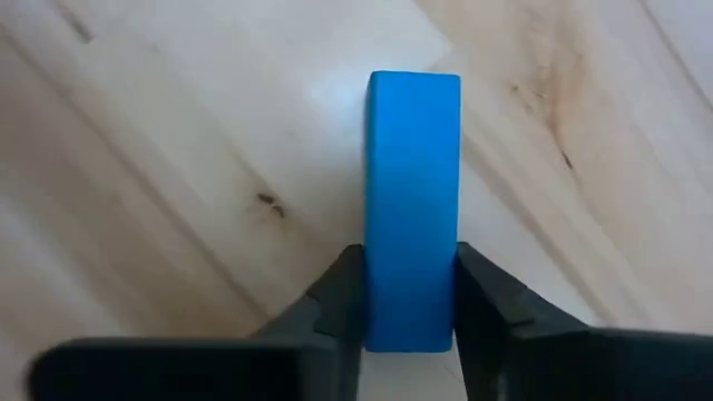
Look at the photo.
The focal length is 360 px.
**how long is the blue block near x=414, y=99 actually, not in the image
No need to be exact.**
63 mm

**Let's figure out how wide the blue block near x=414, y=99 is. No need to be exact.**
21 mm

